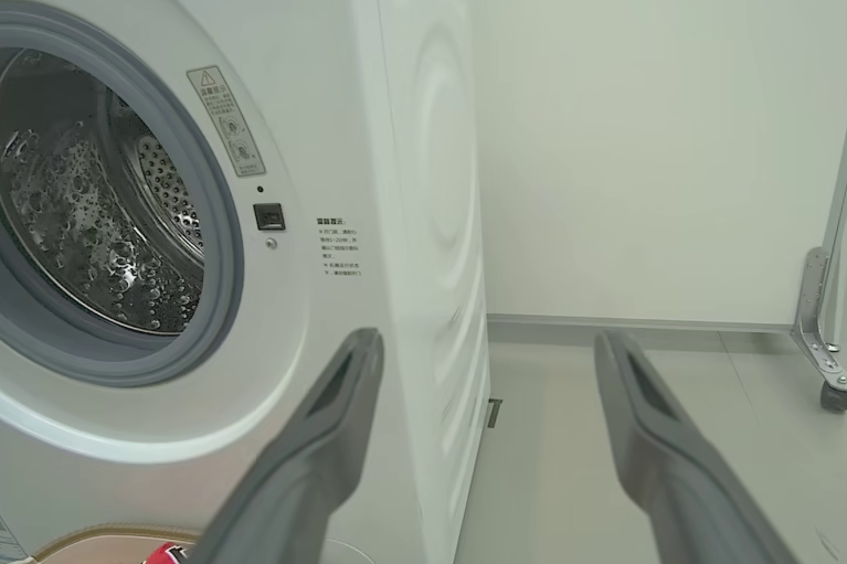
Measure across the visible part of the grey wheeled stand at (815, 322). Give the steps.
Real span ~ 26.0 cm
Endpoints: (805, 268), (833, 412)
Apparent span = sqrt((833 - 805)**2 + (412 - 268)**2) = 147 px
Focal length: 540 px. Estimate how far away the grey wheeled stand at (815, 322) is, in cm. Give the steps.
Depth = focal length * real span / apparent span = 540 * 26.0 / 147 = 95.5 cm
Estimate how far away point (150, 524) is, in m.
0.580
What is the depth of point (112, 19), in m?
0.372
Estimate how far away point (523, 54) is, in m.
0.890
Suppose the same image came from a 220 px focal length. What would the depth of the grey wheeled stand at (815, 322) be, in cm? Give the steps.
Depth = focal length * real span / apparent span = 220 * 26.0 / 147 = 38.9 cm
